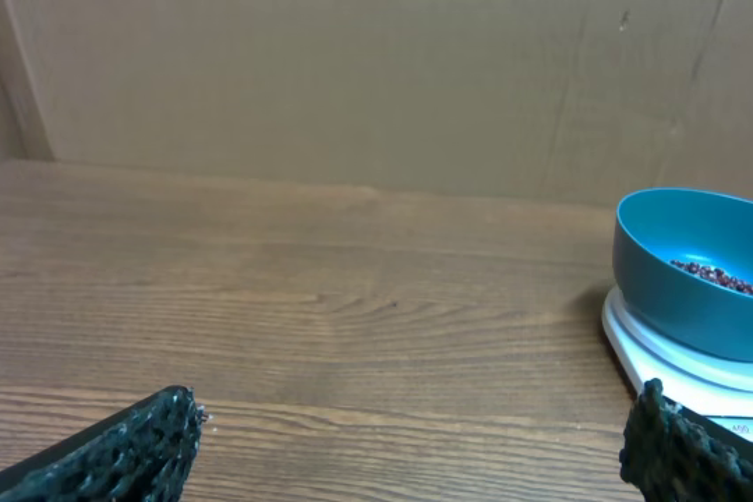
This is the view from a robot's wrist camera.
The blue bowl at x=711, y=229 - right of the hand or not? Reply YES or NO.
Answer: YES
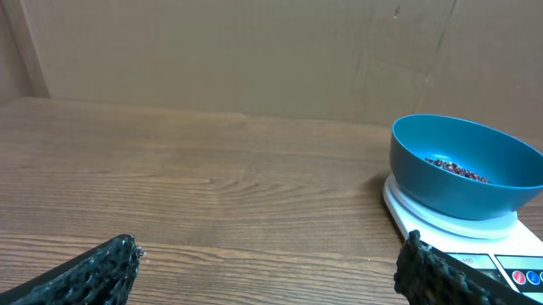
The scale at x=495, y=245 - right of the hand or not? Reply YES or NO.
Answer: YES
